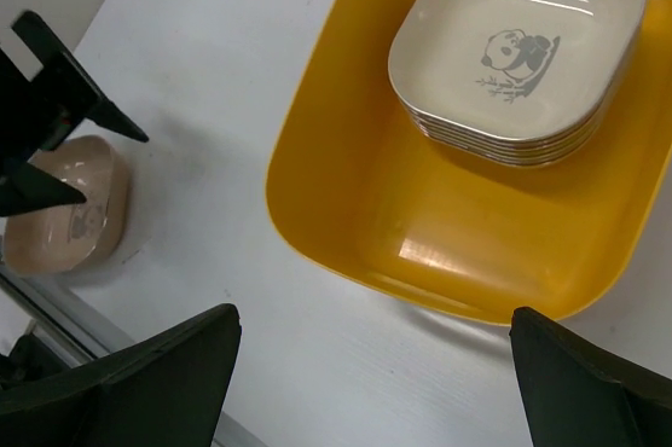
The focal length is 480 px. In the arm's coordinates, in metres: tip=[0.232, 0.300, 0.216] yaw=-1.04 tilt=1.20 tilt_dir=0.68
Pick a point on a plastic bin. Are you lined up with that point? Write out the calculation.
Plastic bin: at (355, 199)
Where the gripper would land if lowered straight down: (489, 364)
Offset right in the picture ≈ -0.091 m
Offset up in the picture ≈ 0.125 m
Picture right, in the arm's axes = (cos(yaw), sin(yaw)) = (cos(-1.04), sin(-1.04)) = (0.506, -0.862)
Picture up, in the arm's axes = (-sin(yaw), cos(yaw)) = (0.862, 0.506)
Move = offset right × picture right + offset up × picture up = -0.091 × (0.506, -0.862) + 0.125 × (0.862, 0.506) = (0.062, 0.142) m
New position = tip + move = (0.232, 0.300) + (0.062, 0.142) = (0.294, 0.442) m
Length of the move = √(0.062² + 0.142²) = 0.155 m
Lined up (within 0.02 m)? 0.155 ≥ 0.02, so no
